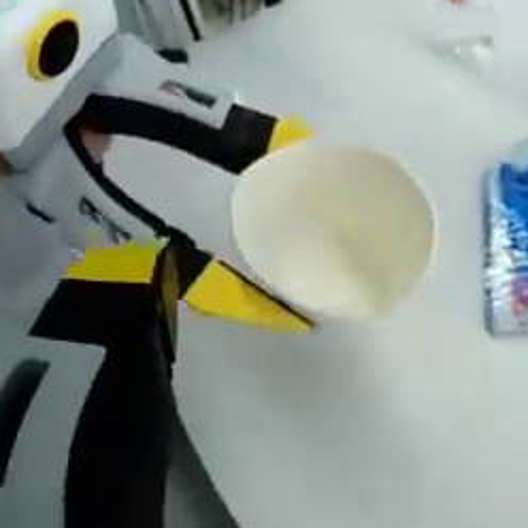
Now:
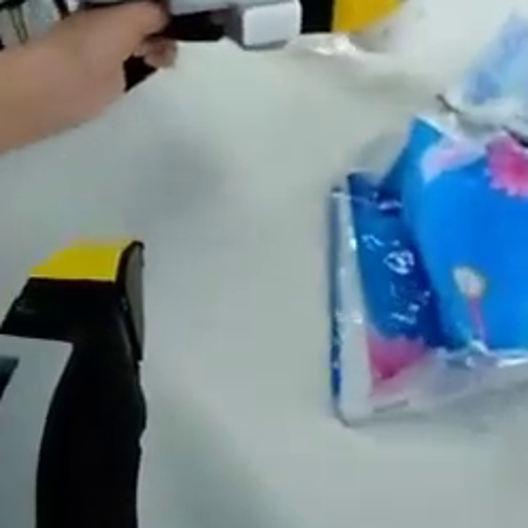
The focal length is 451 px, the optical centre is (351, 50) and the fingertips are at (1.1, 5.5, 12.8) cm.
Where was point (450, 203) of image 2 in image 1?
out of view
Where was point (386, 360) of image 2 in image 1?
[524, 296]
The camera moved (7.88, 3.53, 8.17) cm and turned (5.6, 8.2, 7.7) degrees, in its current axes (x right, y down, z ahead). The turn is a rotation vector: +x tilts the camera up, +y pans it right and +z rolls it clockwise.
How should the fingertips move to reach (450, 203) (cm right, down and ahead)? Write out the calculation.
Same point in image 1: out of view, so can't triangulate
Depth by eye ~ 19.8 cm
Right of the camera ~ 4.6 cm
Down from the camera ~ 7.1 cm
Offset = (right, down, depth) - fingertips = (4.6, 7.1, 19.8) - (1.1, 5.5, 12.8) = (3.5, 1.6, 7.0) cm
Between the fingers? no
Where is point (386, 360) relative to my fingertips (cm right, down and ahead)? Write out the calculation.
Same point in image 1: (524, 296)
Lens distortion: too large to triangulate
Depth by eye ~ 14.7 cm
Right of the camera ~ 1.4 cm
Down from the camera ~ 12.2 cm
Offset = (right, down, depth) - fingertips = (1.4, 12.2, 14.7) - (1.1, 5.5, 12.8) = (0.3, 6.7, 1.9) cm
Between the fingers? no
